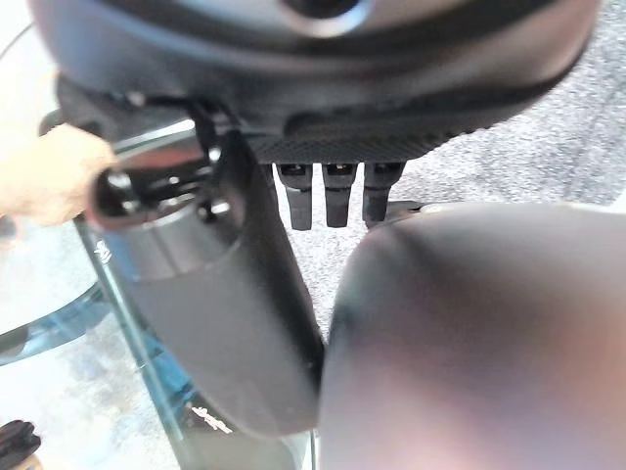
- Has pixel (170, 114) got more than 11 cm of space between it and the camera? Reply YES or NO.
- NO
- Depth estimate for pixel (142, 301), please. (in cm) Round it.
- I'd say 6 cm.
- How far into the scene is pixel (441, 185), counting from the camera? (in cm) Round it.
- Somewhere near 55 cm.
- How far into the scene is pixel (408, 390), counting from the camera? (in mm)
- Maybe 67 mm.
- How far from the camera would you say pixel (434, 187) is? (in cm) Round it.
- Roughly 55 cm.
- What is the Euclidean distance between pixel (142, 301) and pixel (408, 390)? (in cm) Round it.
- About 6 cm, straight-line.
